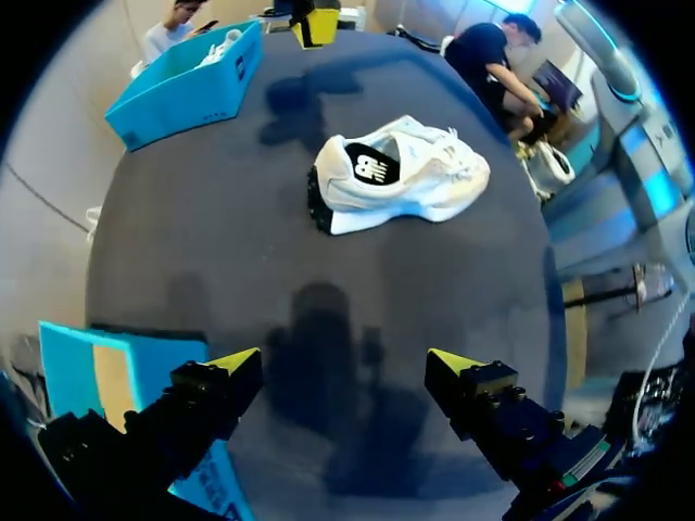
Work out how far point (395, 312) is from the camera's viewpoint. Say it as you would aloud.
Twenty-eight centimetres.
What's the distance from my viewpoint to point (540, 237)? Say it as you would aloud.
Thirty-four centimetres.
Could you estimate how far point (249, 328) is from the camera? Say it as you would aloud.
Twenty-six centimetres.
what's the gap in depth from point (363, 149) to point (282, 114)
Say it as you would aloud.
Eleven centimetres.
